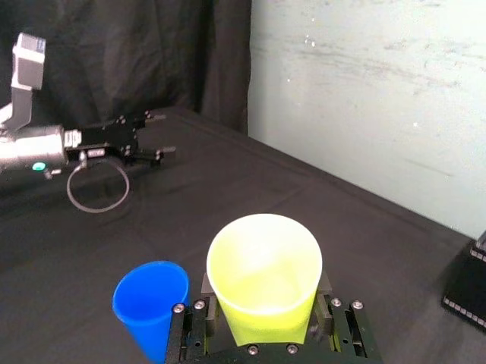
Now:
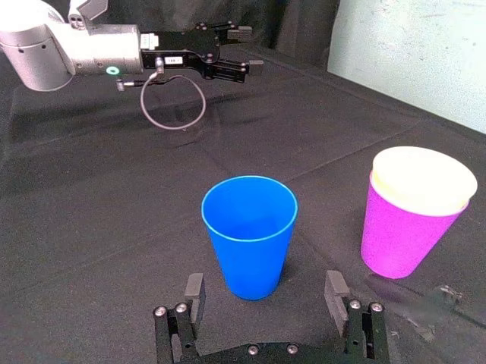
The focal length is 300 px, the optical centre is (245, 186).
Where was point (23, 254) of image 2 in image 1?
out of view
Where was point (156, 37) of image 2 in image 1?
[79, 134]
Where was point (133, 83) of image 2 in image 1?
[60, 171]
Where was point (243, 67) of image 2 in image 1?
[157, 155]
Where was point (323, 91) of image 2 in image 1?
[238, 155]
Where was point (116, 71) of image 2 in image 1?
[42, 167]
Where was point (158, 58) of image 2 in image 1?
[81, 154]
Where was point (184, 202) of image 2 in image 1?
[110, 280]
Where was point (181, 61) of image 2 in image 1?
[102, 153]
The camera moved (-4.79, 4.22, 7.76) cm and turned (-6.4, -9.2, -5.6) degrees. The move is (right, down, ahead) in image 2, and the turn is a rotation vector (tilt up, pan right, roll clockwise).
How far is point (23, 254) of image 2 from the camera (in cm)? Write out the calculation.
Match in image 1: out of view, so can't triangulate
Estimated depth ≈ 27.6 cm
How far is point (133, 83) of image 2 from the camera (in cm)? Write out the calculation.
Match in image 1: (60, 171)
Lens distortion: small
Without the rotation = (60, 171) rotated by (6.4, 9.2, 5.6) degrees = (123, 125)
Disparity in y = 125 - 83 = 42 px
Pixels from centre = 125 - 186 = -61 px
Depth = (focal length · move down - pixels from centre · move ahead) / disparity = (300 · 4.22 - (-61) · 7.76) / 42 = (1266 - (-473.36)) / 42 = 1739.36 / 42 = 41.4 cm
